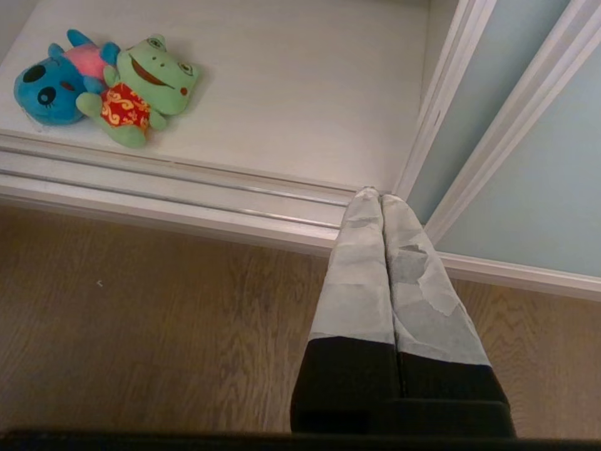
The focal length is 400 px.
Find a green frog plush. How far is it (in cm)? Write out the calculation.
Pixel: (148, 93)
Edge pixels: (105, 130), (174, 57)
Apparent size = √((174 - 105)² + (130 - 57)²) = 100 px
True size ≈ 17.2 cm
Depth = focal length × true size / apparent size = 400 × 17.2 / 100 = 68.8 cm
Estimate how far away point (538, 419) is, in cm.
69.5
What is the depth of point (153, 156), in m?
0.723
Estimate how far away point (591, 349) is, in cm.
74.5
